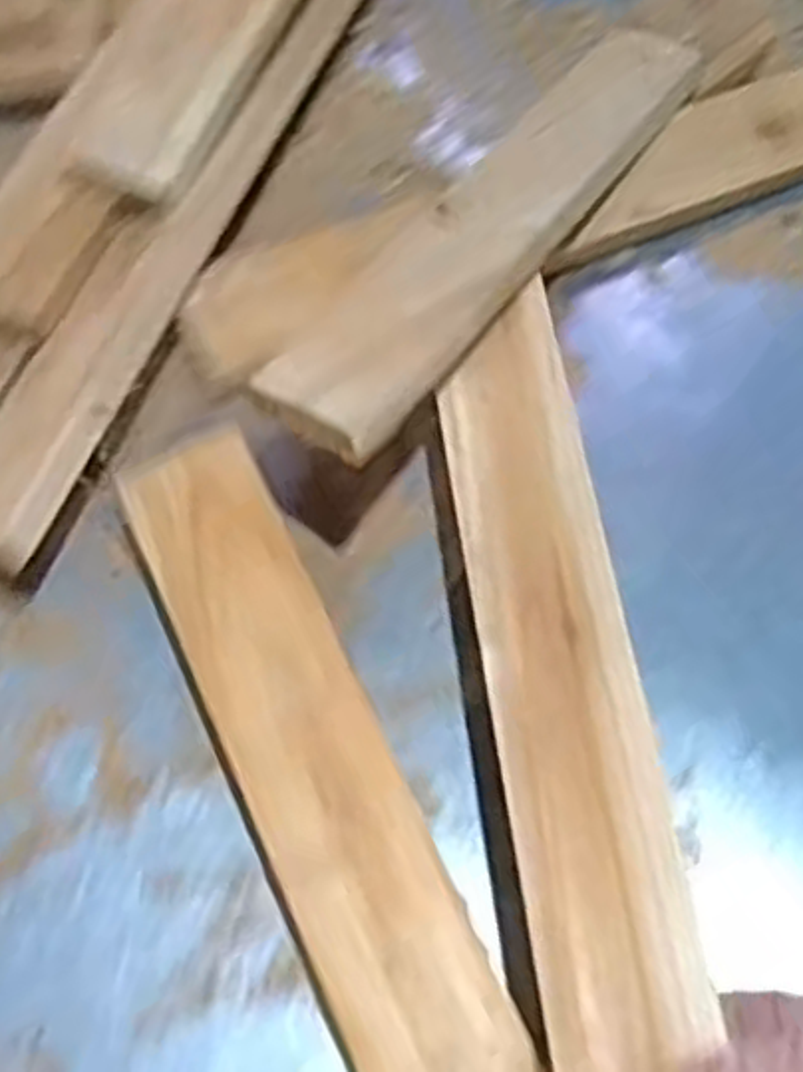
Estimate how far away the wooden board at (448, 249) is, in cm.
67.0
